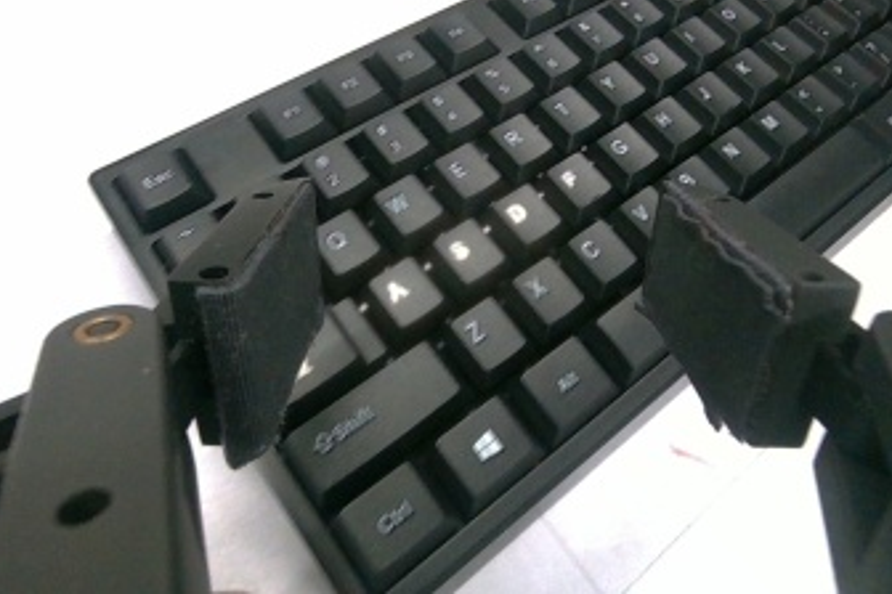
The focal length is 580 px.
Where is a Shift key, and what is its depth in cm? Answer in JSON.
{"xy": [341, 446], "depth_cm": 11.8}
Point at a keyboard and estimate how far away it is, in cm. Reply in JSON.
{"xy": [771, 80], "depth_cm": 17.6}
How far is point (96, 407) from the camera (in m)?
0.061
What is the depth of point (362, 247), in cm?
13.8
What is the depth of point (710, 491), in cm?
13.8
